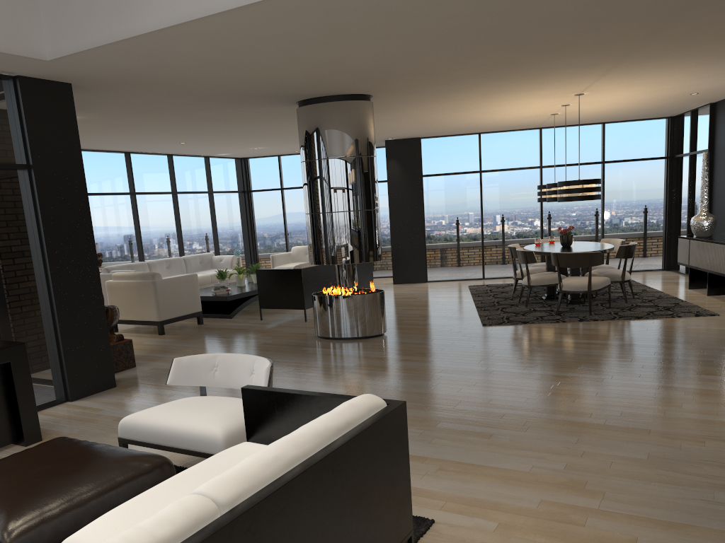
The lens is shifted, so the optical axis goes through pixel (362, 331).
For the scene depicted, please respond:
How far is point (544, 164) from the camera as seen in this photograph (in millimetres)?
11546

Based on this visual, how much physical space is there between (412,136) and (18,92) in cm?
763

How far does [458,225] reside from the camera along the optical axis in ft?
39.3

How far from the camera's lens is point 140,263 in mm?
10788

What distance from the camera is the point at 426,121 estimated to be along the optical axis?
955cm

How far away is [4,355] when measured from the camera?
14.1 feet

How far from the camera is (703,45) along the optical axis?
5.60m

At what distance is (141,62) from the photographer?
487 cm

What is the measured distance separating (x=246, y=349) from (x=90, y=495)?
4681mm

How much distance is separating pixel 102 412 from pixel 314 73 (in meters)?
3.50

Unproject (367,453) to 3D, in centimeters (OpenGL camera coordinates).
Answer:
(2, -43, -222)

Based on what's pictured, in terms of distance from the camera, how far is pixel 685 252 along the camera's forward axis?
9.35m

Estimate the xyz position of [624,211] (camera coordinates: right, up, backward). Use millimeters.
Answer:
(4824, 2208, -11526)

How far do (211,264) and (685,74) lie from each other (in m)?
8.52

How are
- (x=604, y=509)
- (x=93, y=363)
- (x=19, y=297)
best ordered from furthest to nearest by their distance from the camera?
1. (x=93, y=363)
2. (x=19, y=297)
3. (x=604, y=509)

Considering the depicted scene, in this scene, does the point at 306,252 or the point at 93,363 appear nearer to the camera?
the point at 93,363

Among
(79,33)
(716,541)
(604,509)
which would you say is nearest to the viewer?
(716,541)

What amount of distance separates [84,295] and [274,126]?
437cm

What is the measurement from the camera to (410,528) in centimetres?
257

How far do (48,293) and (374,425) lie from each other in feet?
13.7

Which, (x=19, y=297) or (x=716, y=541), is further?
(x=19, y=297)

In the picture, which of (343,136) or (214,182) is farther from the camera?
(214,182)

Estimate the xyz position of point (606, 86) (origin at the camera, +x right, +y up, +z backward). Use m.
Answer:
(2.91, 2.92, -7.44)
